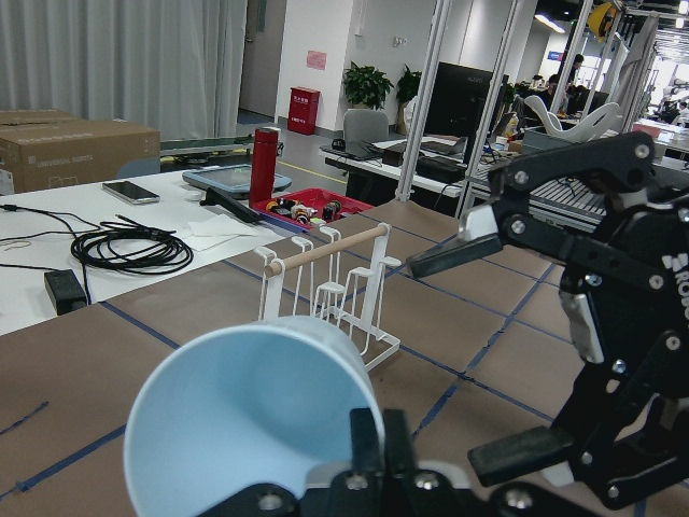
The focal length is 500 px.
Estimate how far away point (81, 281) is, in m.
0.91
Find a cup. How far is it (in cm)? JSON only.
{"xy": [244, 408], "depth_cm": 20.9}
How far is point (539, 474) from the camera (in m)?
0.32
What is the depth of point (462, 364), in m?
0.74
